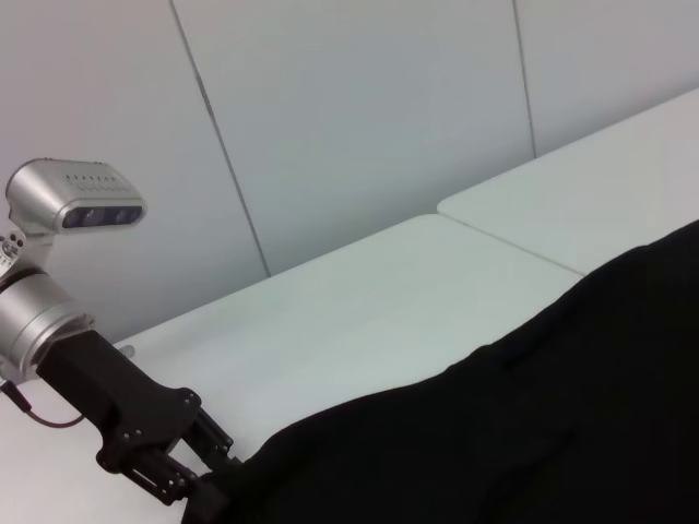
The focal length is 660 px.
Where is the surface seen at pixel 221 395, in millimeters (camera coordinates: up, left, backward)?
(-113, 115, -568)

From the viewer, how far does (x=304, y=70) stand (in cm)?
74.5

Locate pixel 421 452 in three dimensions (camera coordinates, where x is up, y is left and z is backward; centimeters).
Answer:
(-12.3, -4.2, -43.2)

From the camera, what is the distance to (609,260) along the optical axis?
23.04 inches

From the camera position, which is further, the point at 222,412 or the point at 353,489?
the point at 222,412

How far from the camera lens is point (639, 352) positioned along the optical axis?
0.469 m

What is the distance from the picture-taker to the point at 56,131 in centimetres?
67.7

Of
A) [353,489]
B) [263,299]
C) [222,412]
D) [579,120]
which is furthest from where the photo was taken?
[579,120]

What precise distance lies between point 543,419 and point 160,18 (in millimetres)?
531

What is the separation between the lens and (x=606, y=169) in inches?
30.99

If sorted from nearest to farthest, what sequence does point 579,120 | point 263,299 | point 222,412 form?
1. point 222,412
2. point 263,299
3. point 579,120

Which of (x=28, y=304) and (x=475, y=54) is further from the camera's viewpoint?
(x=475, y=54)

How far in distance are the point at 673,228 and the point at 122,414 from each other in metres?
0.500

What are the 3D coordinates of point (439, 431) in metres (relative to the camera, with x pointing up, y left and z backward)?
(-0.113, -0.056, -0.445)

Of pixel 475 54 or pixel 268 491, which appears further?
pixel 475 54

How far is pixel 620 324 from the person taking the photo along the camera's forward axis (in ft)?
1.647

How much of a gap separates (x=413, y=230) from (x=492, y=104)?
0.691ft

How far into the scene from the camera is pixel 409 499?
401mm

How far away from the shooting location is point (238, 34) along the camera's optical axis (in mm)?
706

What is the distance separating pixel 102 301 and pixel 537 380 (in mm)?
507

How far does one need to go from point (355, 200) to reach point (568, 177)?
0.847 feet

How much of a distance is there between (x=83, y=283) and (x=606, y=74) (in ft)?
2.357

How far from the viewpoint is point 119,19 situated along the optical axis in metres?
0.661
